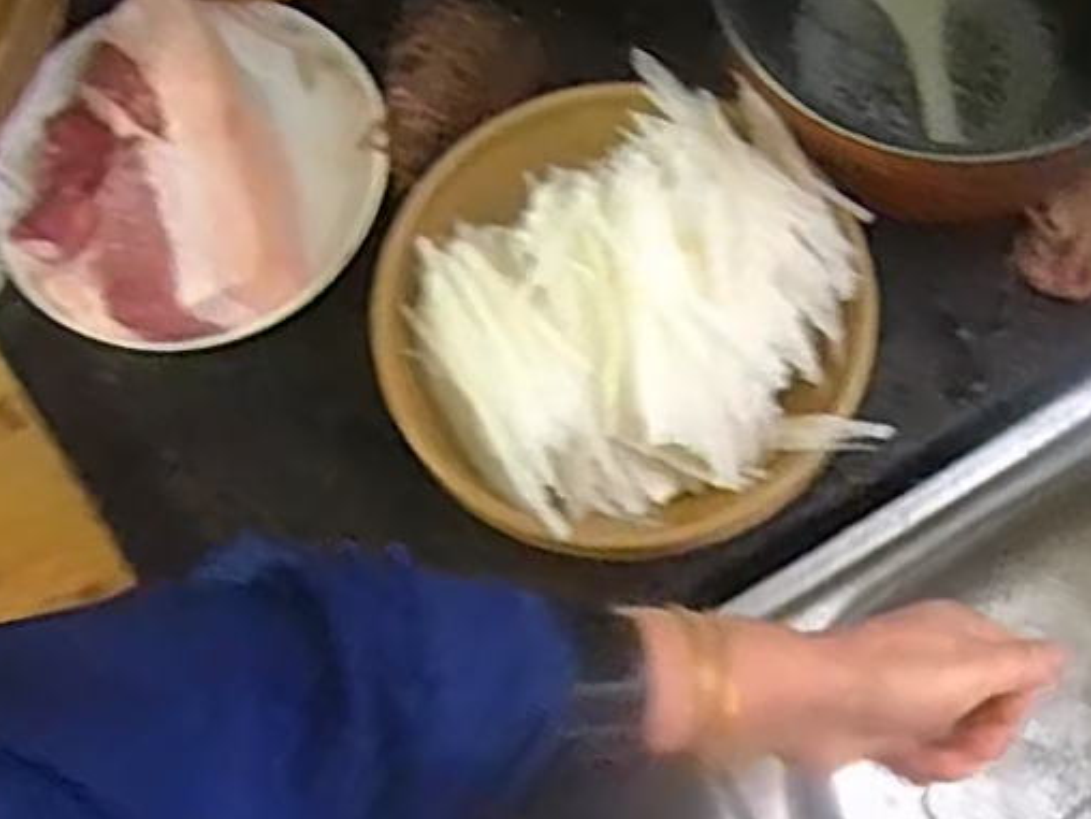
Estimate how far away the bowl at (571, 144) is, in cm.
61.2
